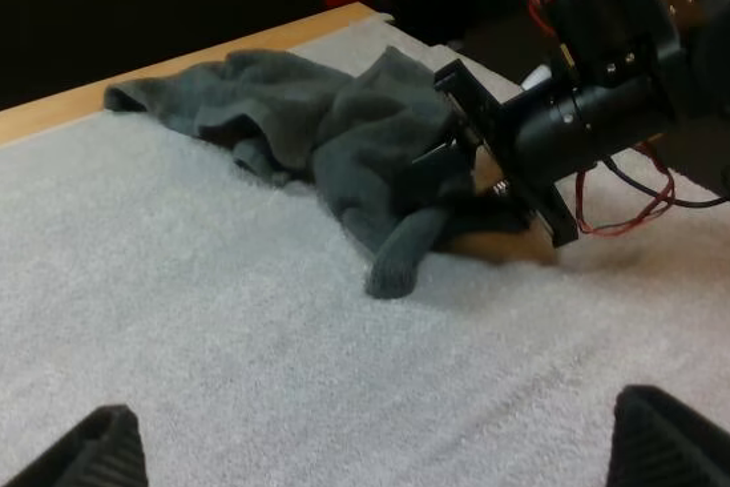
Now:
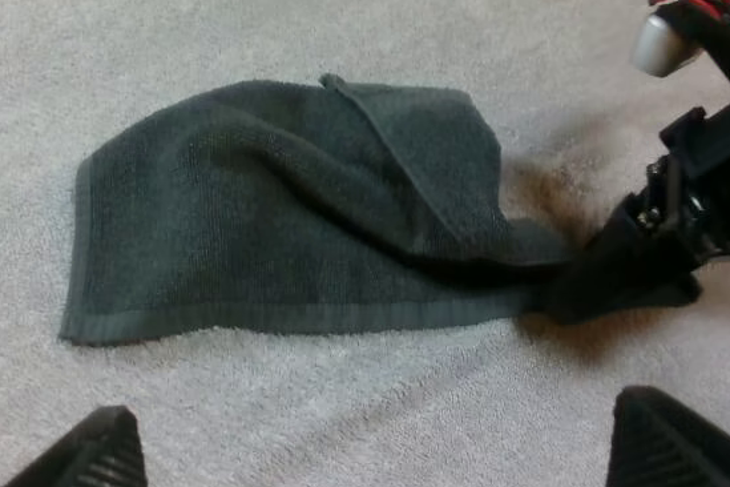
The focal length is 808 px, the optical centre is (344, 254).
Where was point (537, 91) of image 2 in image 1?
[517, 294]
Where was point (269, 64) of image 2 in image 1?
[264, 299]
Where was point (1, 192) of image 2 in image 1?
[19, 456]
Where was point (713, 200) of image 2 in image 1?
moved
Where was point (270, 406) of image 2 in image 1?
out of view
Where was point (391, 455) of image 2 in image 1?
out of view
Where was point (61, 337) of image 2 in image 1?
out of view
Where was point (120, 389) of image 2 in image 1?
out of view
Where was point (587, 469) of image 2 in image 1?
out of view
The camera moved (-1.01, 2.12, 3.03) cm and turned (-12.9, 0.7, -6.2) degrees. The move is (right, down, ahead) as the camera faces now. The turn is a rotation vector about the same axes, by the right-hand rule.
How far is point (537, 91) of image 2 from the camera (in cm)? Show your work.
Same point in image 1: (517, 294)
Lens distortion: small
Without the rotation = (517, 294) rotated by (12.9, -0.7, 6.2) degrees = (513, 129)
Shift in y = 129 − 91 = 38 px
Pixels from centre = 129 − 254 = -125 px
Depth = (focal length × move down − pixels from centre × move ahead) ÷ shift = (808 × 2.12 − (-125) × 3.03) ÷ 38 = (1712.96 − (-378.75)) ÷ 38 = 2091.71 ÷ 38 = 55.0 cm
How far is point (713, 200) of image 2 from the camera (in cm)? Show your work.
Same point in image 1: it moved, so can't triangulate
Depth by eye ≈ 33.2 cm
